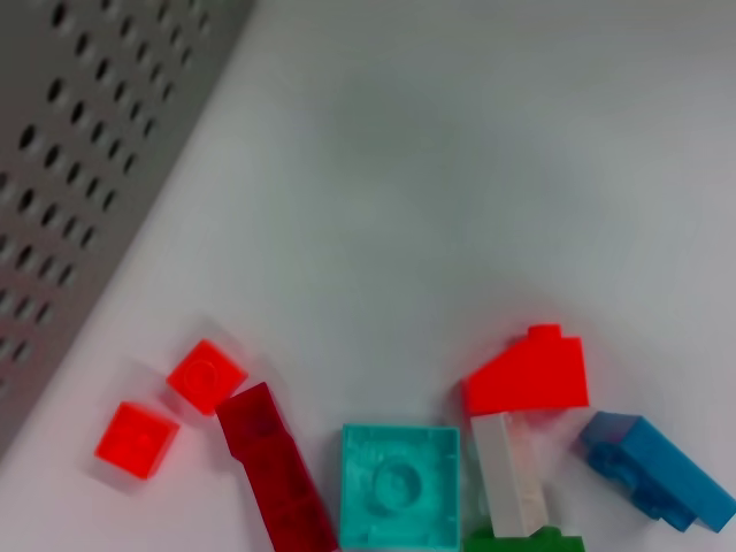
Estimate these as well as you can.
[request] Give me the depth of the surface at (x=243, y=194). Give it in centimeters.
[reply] Roughly 20.9 centimeters from the viewpoint.
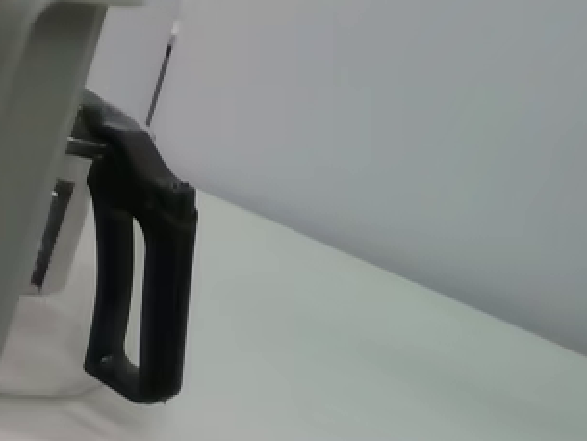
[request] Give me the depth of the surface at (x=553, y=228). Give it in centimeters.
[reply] Roughly 83.2 centimeters from the viewpoint.
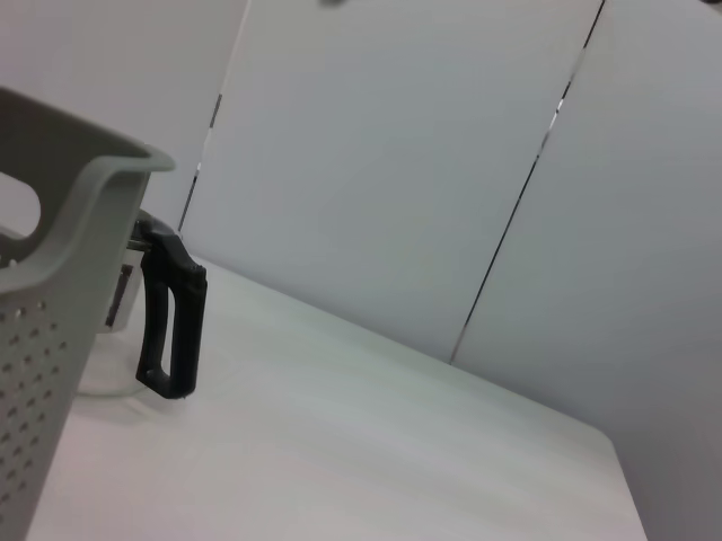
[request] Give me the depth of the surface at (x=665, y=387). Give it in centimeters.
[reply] Roughly 79.4 centimeters from the viewpoint.
